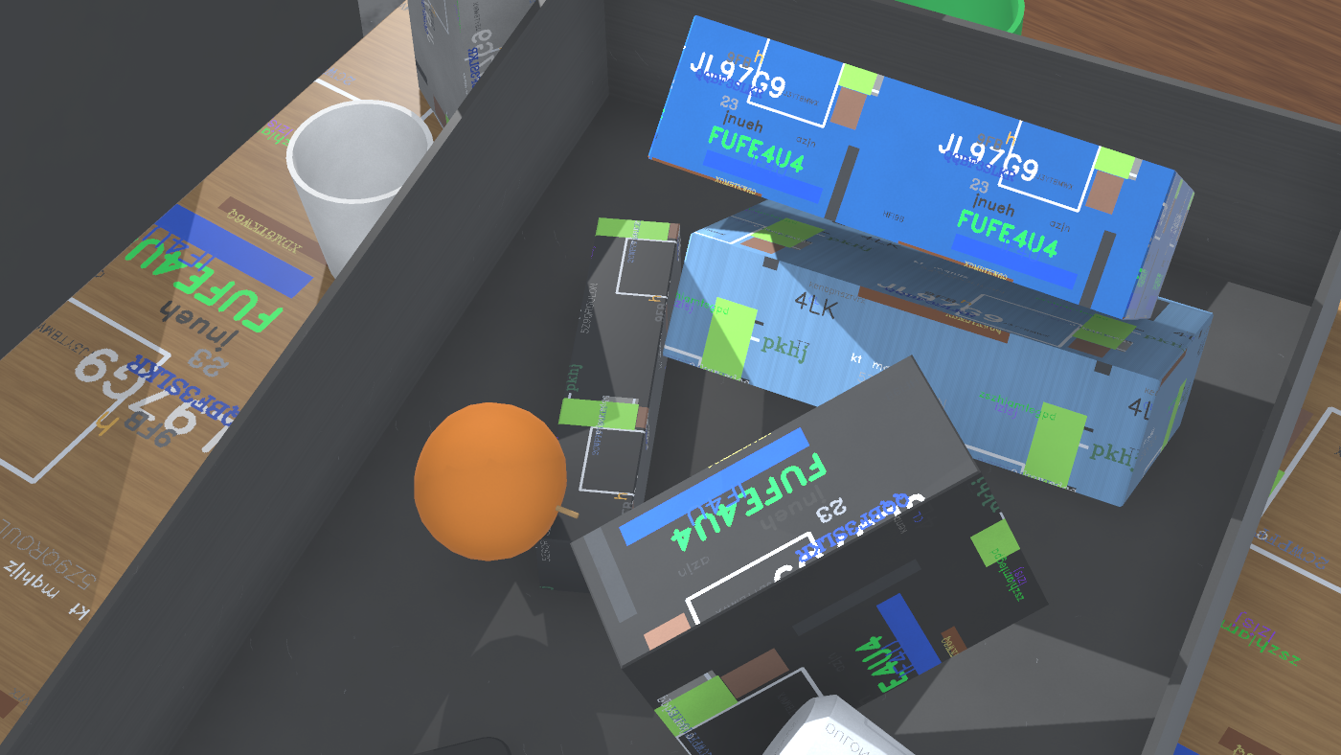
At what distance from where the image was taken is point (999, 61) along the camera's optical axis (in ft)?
3.92

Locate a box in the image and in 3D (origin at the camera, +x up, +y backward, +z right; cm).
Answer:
[962, 331], at (2.0, -104.5, 12.3)

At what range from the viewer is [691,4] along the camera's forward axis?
4.114 ft

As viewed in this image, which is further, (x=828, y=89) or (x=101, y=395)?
(x=101, y=395)

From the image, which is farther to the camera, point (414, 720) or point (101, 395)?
point (101, 395)

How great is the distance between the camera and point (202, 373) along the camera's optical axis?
1213mm

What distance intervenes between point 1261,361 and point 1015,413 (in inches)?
8.37

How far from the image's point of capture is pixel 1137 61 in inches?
65.28

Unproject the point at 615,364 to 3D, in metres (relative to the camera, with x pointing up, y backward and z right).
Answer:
(0.006, -1.157, -0.026)

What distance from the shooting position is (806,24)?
123.0 cm

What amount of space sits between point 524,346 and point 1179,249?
1.079 ft

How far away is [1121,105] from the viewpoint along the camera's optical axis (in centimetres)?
118.1

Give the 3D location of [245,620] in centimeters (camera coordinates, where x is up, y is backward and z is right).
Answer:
(-10.8, -110.2, -18.9)

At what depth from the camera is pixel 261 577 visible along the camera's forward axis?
3.618 feet

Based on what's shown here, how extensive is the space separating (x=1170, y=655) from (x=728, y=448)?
227mm

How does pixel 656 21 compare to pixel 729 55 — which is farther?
pixel 656 21

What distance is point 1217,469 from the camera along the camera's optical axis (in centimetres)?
116.0

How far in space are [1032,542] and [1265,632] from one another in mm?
111
